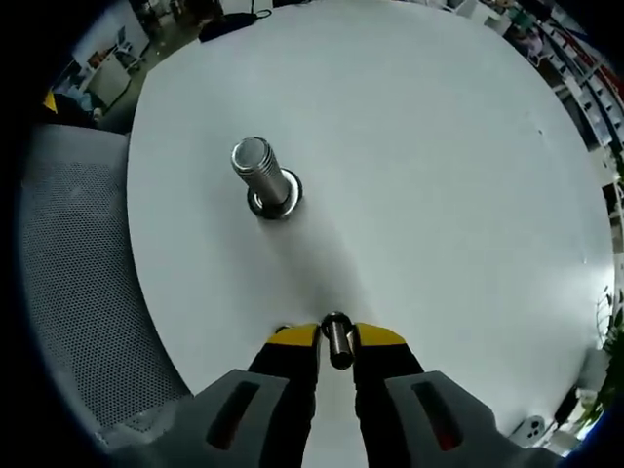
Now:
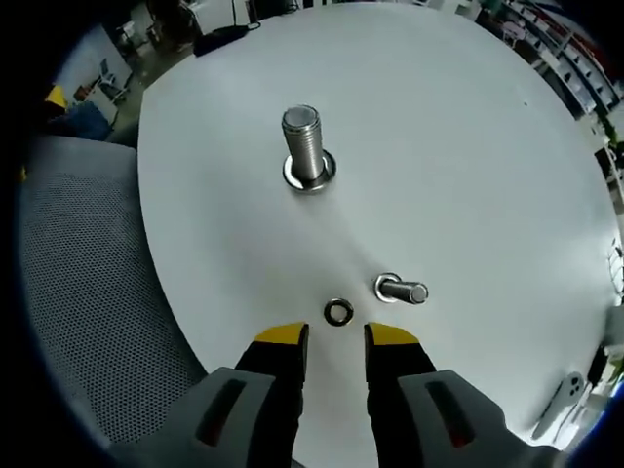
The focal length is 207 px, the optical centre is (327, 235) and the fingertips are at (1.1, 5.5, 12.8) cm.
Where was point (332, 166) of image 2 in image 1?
[299, 192]
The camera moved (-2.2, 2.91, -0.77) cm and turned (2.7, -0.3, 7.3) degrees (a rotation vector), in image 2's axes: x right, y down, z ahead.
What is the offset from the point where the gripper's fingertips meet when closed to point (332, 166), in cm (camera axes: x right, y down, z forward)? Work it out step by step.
In image 1: (299, 192)
Lens distortion: small
Corrected for the turn = (299, 192) rotated by (-2.7, 0.3, -7.3) degrees = (296, 206)
Shift in y = 206 - 166 = 40 px
Pixels from centre = 206 - 235 = -29 px
Depth = (focal length · move down - pixels from centre · move ahead) / shift = (207 · 2.91 - (-29) · (-0.77)) / 40 = (602.37 - 22.33) / 40 = 580.04 / 40 = 14.5 cm
Right of the camera ≈ 0.4 cm
Down from the camera ≈ -5.0 cm
From the fingertips = (right, down, depth) - fingertips = (0.4, -5.0, 14.5) - (1.1, 5.5, 12.8) = (-0.7, -10.5, 1.7) cm
Is that point where the fingertips would close? no
